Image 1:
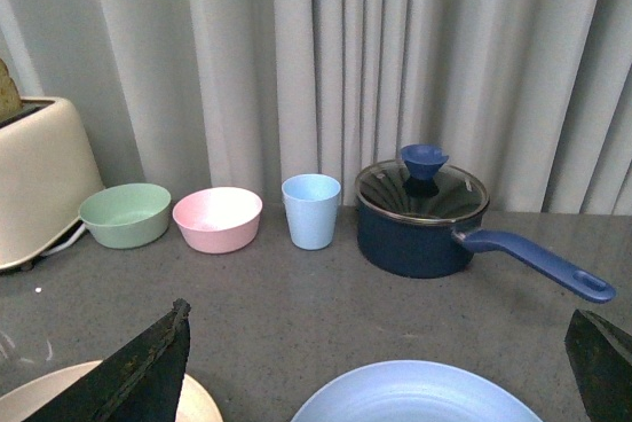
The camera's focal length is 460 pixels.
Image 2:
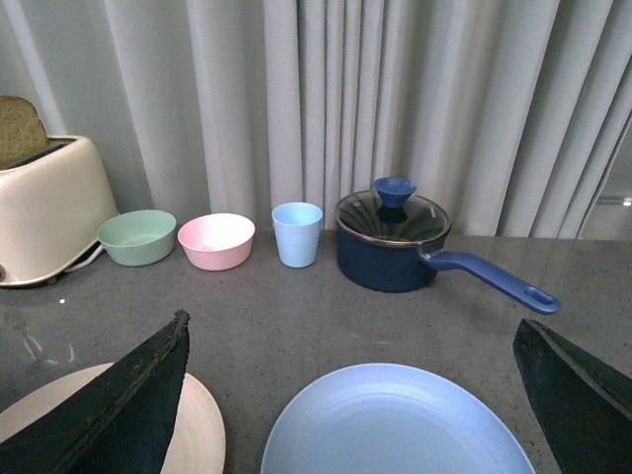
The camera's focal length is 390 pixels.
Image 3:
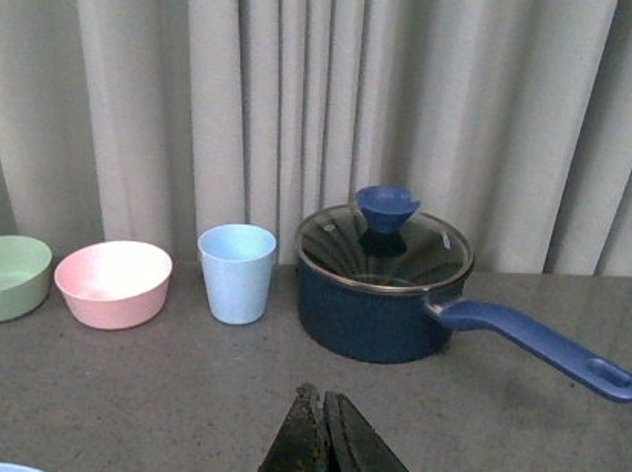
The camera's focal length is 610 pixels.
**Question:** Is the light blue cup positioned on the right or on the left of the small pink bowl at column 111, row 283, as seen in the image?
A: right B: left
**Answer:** A

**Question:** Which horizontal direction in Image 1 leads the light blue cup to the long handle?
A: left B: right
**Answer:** B

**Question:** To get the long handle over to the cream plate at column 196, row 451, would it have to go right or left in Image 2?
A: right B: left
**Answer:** B

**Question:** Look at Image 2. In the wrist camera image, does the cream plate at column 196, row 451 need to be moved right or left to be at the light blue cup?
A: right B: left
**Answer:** A

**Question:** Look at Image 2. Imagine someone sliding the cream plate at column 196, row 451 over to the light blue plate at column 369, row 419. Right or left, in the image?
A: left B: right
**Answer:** B

